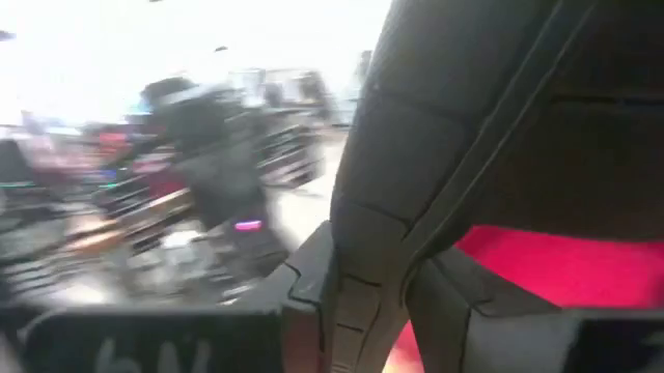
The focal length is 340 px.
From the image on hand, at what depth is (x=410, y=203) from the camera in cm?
7.9

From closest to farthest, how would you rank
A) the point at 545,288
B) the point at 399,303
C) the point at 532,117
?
1. the point at 532,117
2. the point at 399,303
3. the point at 545,288

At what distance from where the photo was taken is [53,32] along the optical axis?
7.535 ft

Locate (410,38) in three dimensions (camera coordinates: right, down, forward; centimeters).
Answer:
(1.6, -2.9, 6.6)

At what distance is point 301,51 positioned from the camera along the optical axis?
2760 millimetres

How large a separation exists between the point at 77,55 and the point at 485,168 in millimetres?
3116

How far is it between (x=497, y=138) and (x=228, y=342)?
62 millimetres

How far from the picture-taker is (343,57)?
2.80 metres

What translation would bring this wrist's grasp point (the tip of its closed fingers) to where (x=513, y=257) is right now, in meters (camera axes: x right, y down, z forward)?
(0.326, 0.114, 0.512)

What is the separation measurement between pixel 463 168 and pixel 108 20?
3.15 meters

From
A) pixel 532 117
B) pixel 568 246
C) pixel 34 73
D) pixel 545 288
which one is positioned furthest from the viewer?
pixel 34 73

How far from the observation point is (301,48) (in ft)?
9.04

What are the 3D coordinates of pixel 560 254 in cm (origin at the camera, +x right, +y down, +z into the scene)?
(40.8, 12.2, 59.5)

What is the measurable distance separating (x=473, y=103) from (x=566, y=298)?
571 millimetres

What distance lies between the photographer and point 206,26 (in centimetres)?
265.5

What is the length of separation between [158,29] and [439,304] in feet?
10.21

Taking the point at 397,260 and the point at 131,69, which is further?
the point at 131,69

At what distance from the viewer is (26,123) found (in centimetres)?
225.6

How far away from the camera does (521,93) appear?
2.50 inches

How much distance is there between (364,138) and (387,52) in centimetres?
2.0

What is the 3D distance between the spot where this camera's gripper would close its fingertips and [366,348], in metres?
0.03

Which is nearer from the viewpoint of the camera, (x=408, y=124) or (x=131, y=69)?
(x=408, y=124)

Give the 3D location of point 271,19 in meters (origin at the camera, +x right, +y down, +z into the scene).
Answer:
(-0.479, -1.338, 2.697)

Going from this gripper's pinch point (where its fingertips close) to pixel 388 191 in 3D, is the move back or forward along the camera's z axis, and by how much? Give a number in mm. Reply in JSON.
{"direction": "back", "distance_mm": 28}

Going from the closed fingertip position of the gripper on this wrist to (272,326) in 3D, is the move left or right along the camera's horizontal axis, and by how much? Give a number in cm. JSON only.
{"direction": "left", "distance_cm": 1.7}

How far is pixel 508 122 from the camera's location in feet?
0.22

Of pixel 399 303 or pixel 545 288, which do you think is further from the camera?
pixel 545 288
